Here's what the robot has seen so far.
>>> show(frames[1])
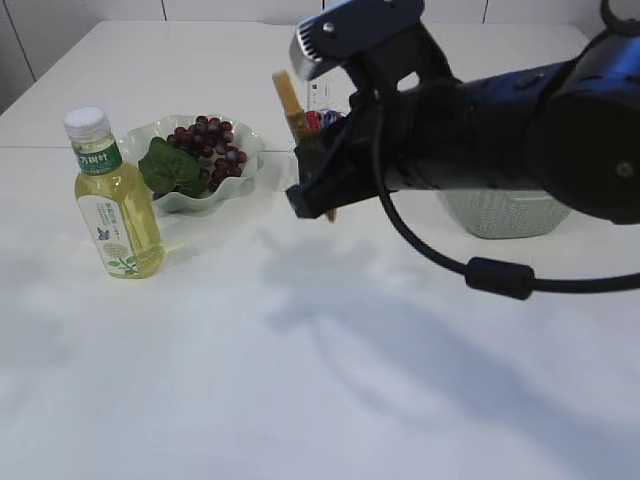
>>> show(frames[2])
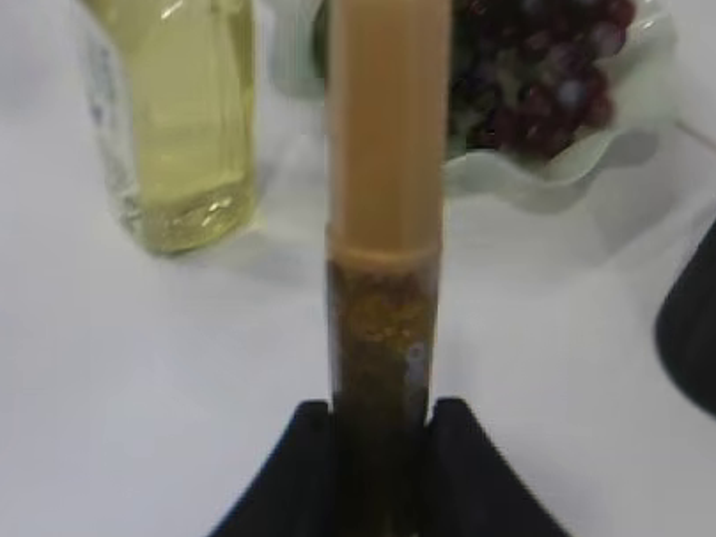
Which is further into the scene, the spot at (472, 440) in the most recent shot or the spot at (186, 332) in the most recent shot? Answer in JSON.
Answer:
{"value": "spot at (186, 332) in the most recent shot"}
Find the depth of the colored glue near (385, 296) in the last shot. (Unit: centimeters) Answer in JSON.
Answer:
{"value_cm": 10.4}
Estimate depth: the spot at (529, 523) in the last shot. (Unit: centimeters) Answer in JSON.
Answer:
{"value_cm": 8.5}
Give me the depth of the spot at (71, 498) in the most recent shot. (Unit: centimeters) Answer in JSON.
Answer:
{"value_cm": 34.3}
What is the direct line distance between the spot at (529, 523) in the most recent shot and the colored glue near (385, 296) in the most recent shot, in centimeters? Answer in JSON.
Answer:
{"value_cm": 3.2}
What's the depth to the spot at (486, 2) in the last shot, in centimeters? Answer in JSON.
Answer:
{"value_cm": 45.4}
